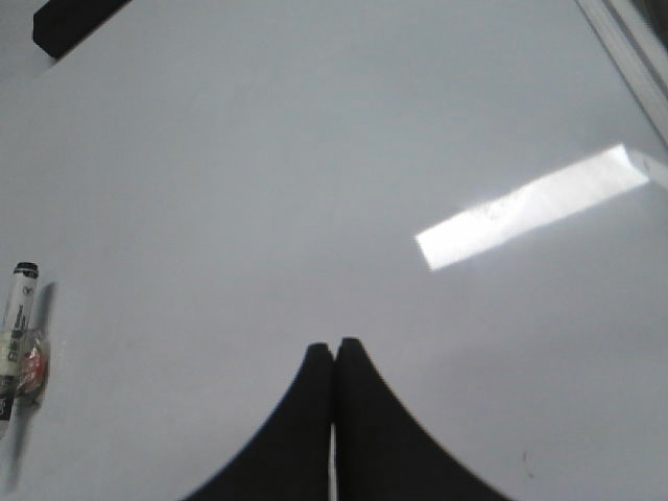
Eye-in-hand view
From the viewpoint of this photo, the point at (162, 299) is 33.6 cm away.
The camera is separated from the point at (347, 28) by 35.1 cm.
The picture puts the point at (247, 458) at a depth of 7.1 cm.
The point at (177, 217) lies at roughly 35.7 cm from the camera.
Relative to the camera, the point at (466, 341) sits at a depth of 23.9 cm.
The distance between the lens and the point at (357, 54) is 33.8 cm.
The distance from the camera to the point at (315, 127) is 33.0 cm.
